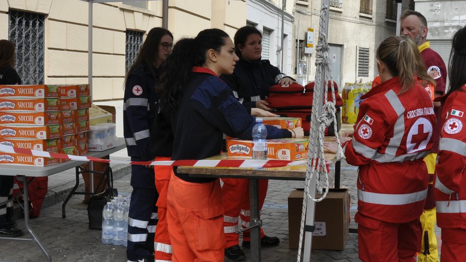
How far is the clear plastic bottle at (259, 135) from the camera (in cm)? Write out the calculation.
Edge pixels: (260, 116), (259, 159)
True size ≈ 25.6 cm
Size in pixels = √((260 - 259)² + (159 - 116)²) = 43 px
Focal length ≈ 550 px
Depth = focal length · true size / size in pixels = 550 · 25.6 / 43 = 327.4 cm
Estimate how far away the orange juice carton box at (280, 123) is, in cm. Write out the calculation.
Edge pixels: (263, 122), (301, 123)
True size ≈ 25.9 cm
Size in pixels = √((301 - 263)² + (123 - 122)²) = 38 px
Depth = focal length · true size / size in pixels = 550 · 25.9 / 38 = 374.9 cm
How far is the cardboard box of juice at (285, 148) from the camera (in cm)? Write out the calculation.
Edge pixels: (267, 150), (308, 148)
True size ≈ 24.0 cm
Size in pixels = √((308 - 267)² + (150 - 148)²) = 41 px
Depth = focal length · true size / size in pixels = 550 · 24.0 / 41 = 322.0 cm
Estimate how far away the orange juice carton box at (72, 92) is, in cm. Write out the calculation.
Edge pixels: (58, 91), (90, 90)
True size ≈ 30.1 cm
Size in pixels = √((90 - 58)² + (91 - 90)²) = 32 px
Depth = focal length · true size / size in pixels = 550 · 30.1 / 32 = 517.3 cm
